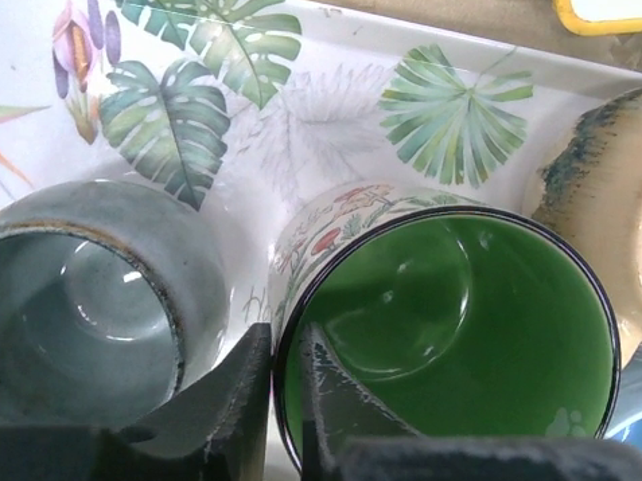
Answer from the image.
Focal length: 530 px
How much further along its pointing direction must the tool tip go to reach the level of the leaf-patterned tray at x=41, y=69? Answer in a sentence.

The remaining forward travel before the fingers are even with the leaf-patterned tray at x=41, y=69 is 0.127 m.

How far should I advance the hand so its fingertips are level with the tan mug at x=638, y=187? Answer in a sentence.

Ignoring sideways offset, the tan mug at x=638, y=187 is ahead of the fingertips along the approach axis by 0.043 m.

Determine the axial distance between the fingertips and the green mug at x=465, y=315. Answer in a sentence.

Depth-wise, along the approach, the green mug at x=465, y=315 lies in front of the fingers by 0.039 m.

need to line the fingers up with the leaf-patterned tray at x=41, y=69, which way, left or right? Answer in a sentence.

The lateral correction needed for the leaf-patterned tray at x=41, y=69 is to the left.

How much do the fingers need to go left or right to get in line with the green mug at x=465, y=315? Answer in a sentence.

Centering the tool tip on the green mug at x=465, y=315 calls for a sideways translation of 0.069 m right.

If the gripper were to line up with the tan mug at x=638, y=187, would it shift left or right? Answer in a sentence.

To reach the tan mug at x=638, y=187, the hand has to go right.

